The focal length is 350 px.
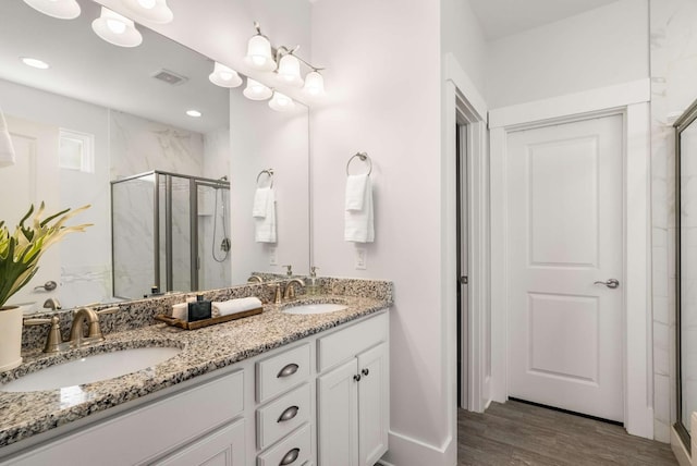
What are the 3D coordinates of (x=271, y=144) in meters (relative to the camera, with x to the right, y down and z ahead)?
(-0.46, -0.53, 2.09)

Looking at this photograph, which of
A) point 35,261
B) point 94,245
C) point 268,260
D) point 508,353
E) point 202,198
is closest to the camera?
point 35,261

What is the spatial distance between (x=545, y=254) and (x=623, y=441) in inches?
47.3

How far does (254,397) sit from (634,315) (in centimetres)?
232

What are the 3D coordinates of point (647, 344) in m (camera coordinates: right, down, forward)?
(1.82, 0.68, 2.13)

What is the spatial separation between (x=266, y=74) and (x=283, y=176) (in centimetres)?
58

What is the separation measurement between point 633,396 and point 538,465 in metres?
0.83

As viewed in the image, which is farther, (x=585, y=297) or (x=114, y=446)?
(x=585, y=297)

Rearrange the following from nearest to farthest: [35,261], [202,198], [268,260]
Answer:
1. [35,261]
2. [202,198]
3. [268,260]

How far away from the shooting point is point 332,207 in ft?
7.13

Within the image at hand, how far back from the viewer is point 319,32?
2260mm

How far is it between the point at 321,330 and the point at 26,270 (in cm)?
95

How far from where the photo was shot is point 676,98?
6.79 feet

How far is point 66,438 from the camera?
2.35 feet

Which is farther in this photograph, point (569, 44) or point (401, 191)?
point (569, 44)

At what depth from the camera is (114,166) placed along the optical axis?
4.38 ft

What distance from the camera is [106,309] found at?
124 cm

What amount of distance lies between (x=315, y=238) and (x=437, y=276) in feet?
2.73

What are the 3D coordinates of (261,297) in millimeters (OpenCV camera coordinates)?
(-475, 356, 1913)

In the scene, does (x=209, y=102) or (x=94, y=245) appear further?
(x=209, y=102)

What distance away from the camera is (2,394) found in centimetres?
79

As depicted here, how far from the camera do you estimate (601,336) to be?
2.34 meters

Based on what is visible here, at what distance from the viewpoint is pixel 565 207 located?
2.45 meters
